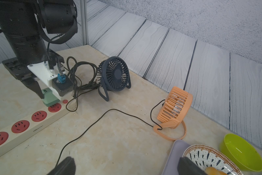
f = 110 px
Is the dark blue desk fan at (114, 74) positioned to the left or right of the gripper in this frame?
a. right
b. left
b. left
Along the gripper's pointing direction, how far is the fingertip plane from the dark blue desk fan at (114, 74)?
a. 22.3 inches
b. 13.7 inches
b. 13.7 inches
